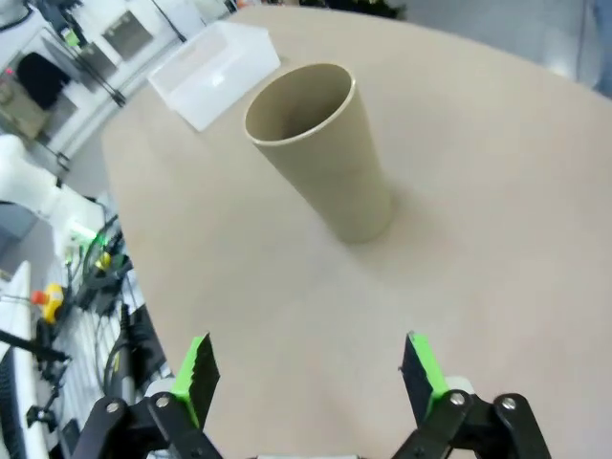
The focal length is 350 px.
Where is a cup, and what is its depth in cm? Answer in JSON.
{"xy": [320, 148], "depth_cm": 21.9}
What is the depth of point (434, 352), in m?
0.27
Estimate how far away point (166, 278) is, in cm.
43.5
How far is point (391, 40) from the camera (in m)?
0.49
